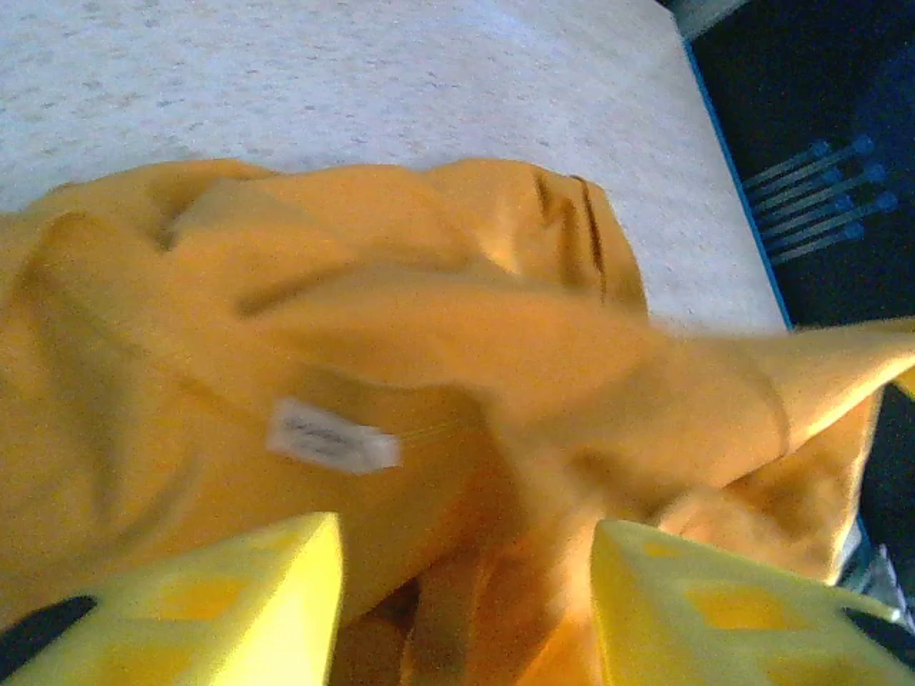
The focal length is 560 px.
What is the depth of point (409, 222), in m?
0.273
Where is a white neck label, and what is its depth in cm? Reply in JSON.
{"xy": [333, 435], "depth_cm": 20.0}
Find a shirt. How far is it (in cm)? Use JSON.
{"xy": [429, 315], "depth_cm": 21.4}
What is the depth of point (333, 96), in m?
0.301
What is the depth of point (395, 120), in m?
0.327
